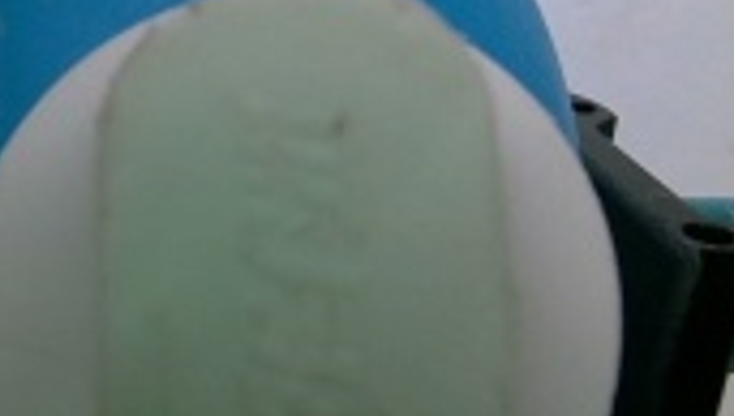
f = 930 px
Point <221, 199> is how far from the camera? [m] Digits only.
0.061
Tell me the distance from the viewpoint to the white cap at <285, 302>. [m] Digits only.
0.063
Give me the range from the camera to point <452, 263>. [m] Digits only.
0.065
Depth to point <2, 345>, please. [m] Digits only.
0.062
What's the distance from my viewpoint to point <474, 366>? [m] Digits only.
0.066
